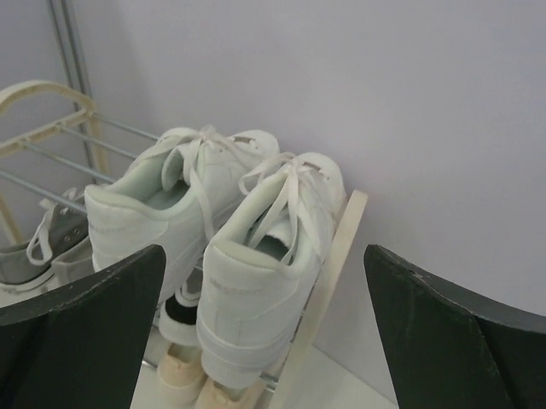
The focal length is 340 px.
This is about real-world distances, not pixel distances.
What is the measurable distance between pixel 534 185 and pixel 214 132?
12.52 inches

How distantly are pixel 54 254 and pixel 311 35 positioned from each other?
0.435 metres

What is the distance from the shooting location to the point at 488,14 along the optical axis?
291 millimetres

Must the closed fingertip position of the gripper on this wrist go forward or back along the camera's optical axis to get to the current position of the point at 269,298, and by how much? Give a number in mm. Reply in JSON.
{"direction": "forward", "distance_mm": 80}

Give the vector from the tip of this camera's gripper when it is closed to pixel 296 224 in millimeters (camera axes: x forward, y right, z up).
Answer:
(103, 21, 7)

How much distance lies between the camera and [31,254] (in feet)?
1.378

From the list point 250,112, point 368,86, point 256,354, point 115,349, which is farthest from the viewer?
point 250,112

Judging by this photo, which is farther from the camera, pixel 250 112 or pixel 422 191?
pixel 250 112

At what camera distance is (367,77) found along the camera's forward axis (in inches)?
14.66

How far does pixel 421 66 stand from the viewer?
0.338 metres

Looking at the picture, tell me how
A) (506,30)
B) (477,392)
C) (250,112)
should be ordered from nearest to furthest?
(477,392)
(506,30)
(250,112)

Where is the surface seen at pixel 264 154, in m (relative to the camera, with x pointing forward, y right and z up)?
(0.374, -0.010, 0.059)

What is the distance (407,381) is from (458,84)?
0.317 m

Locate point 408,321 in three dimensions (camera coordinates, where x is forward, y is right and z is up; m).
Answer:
(0.104, 0.042, -0.036)

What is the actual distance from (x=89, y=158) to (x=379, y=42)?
716 millimetres

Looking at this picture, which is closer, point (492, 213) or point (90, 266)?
point (492, 213)

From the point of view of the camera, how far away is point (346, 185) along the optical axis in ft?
1.482

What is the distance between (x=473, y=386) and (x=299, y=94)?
0.402 meters

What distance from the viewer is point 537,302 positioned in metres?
0.373

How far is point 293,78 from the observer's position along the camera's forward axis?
0.424m

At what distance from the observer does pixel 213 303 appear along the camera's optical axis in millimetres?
222

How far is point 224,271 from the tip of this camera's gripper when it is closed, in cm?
6.5

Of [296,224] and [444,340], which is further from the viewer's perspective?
[296,224]

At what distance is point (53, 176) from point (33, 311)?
81.0 cm

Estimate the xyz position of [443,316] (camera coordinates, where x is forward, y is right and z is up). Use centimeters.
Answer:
(8.3, 4.3, -2.8)

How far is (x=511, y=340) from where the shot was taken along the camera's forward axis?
60 millimetres

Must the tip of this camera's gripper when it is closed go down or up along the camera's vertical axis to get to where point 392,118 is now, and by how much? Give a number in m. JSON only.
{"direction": "up", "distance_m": 0.121}
